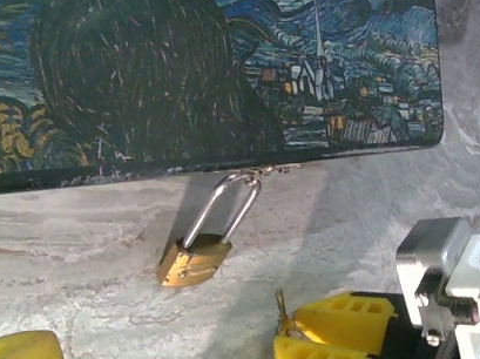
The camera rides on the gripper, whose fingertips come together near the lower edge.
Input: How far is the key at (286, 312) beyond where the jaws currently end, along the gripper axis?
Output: 0.156 meters.
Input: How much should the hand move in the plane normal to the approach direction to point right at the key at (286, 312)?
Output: Left: 0.001 meters; down: 0.127 meters.
